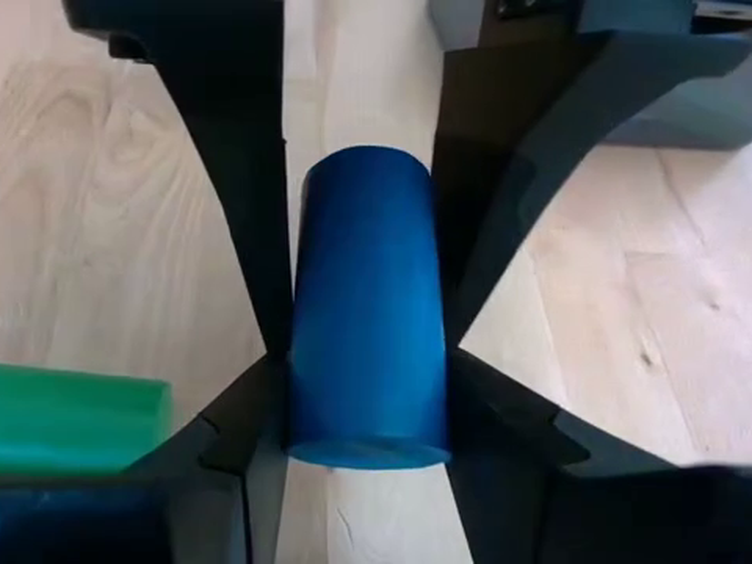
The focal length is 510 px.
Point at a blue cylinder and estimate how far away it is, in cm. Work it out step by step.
Position in the image: (370, 323)
Opposite edges: (295, 310), (441, 305)
Apparent size = √((441 - 295)² + (310 - 305)²) = 146 px
Physical size ≈ 2.8 cm
Depth = focal length · physical size / apparent size = 510 · 2.8 / 146 = 9.8 cm
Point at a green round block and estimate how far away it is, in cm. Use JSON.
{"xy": [8, 420], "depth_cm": 13.0}
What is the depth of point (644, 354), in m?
0.203
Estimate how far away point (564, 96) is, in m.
0.084
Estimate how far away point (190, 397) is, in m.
0.165
